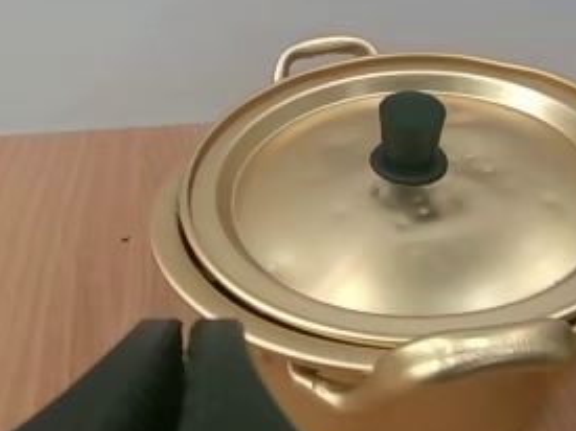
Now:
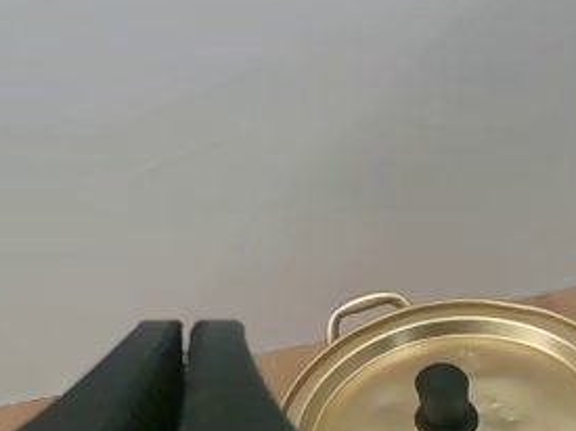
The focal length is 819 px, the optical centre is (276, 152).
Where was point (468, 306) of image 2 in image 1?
[447, 61]
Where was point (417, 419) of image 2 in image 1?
[373, 157]
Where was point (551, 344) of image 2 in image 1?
[544, 107]
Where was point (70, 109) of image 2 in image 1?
out of view
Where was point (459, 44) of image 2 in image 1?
out of view
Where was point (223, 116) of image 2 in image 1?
out of view
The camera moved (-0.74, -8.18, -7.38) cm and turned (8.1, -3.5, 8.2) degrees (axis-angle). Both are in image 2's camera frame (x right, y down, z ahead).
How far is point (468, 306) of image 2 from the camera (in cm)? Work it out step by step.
In image 1: (447, 61)
Lens distortion: small
Without the rotation = (447, 61) rotated by (-8.1, 3.5, -8.2) degrees = (492, 149)
Shift in y = 149 − 306 = -157 px
Pixels from centre = 149 − 152 = -3 px
Depth = (focal length × move down − pixels from centre × move ahead) / shift = (819 × (-8.18) − (-3) × (-7.38)) / (-157) = (-6699.42 − 22.14) / (-157) = -6721.56 / (-157) = 42.8 cm
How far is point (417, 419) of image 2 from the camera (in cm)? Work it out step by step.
In image 1: (373, 157)
Lens distortion: small
Without the rotation = (373, 157) rotated by (-8.1, 3.5, -8.2) degrees = (433, 256)
Shift in y = 256 − 419 = -163 px
Pixels from centre = 256 − 152 = 104 px
Depth = (focal length × move down − pixels from centre × move ahead) / shift = (819 × (-8.18) − 104 × (-7.38)) / (-163) = (-6699.42 − (-767.52)) / (-163) = -5931.9 / (-163) = 36.4 cm
